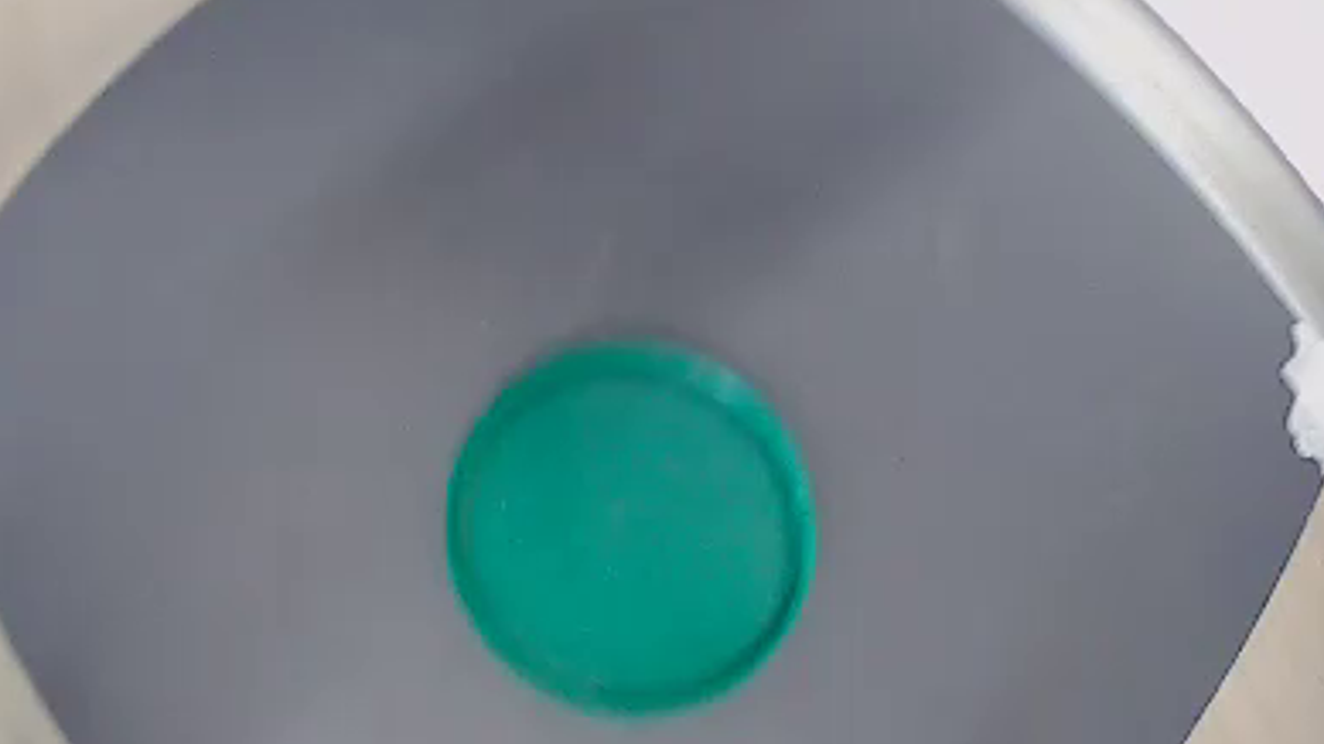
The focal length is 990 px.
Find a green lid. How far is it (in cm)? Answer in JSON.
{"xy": [629, 486], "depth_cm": 22.2}
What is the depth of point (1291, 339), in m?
0.297
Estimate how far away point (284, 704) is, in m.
0.191
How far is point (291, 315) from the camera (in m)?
0.211
